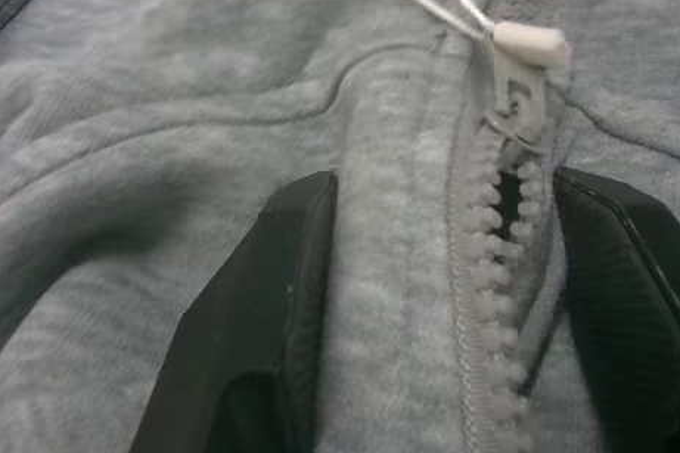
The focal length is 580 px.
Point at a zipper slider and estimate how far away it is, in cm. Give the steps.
Pixel: (525, 50)
Edge pixels: (528, 25), (528, 146)
Size in pixels = 146 − 25 = 121 px
Actual size ≈ 2.0 cm
Distance = focal length × actual size ÷ size in pixels = 580 × 2.0 ÷ 121 = 9.6 cm
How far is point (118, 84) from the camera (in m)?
0.104
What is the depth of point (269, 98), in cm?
10.8
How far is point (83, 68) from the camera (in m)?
0.106
